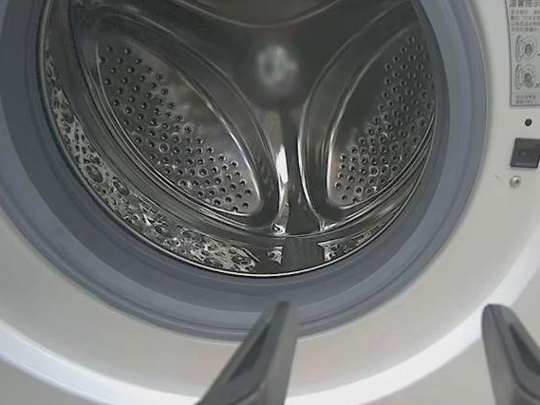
In this photo, of the surface at (429, 66) and the surface at (424, 338), the one closer to the camera is the surface at (429, 66).
As far as I can tell, the surface at (95, 247) is 37.4 centimeters from the camera.
As far as I can tell, the surface at (56, 8) is 35.5 centimeters from the camera.
Between the surface at (273, 285) and the surface at (408, 130), the lens is nearest to the surface at (408, 130).
